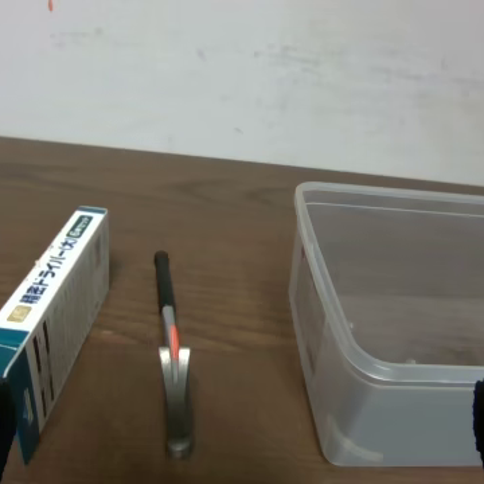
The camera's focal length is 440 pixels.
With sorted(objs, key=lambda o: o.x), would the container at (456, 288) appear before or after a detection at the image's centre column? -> After.
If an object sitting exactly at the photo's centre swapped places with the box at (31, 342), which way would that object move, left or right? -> Left.
